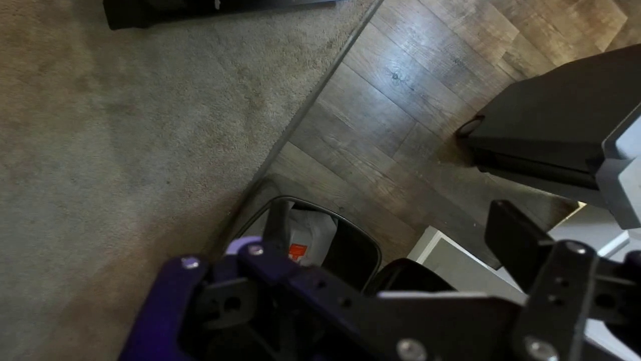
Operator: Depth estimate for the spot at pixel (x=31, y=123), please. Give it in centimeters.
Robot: It's about 105.6 centimeters away.
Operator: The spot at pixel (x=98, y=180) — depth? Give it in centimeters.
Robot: The depth is 110.7 centimeters.
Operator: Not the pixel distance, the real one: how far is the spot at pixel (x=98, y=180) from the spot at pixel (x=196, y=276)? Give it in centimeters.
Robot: Estimated: 119.4 centimeters.
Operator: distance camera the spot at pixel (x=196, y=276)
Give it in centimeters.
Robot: Its depth is about 10.1 centimeters.
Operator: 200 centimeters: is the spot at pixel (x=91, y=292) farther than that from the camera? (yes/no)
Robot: no
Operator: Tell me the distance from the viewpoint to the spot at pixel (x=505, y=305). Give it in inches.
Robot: Depth: 3.7 inches.
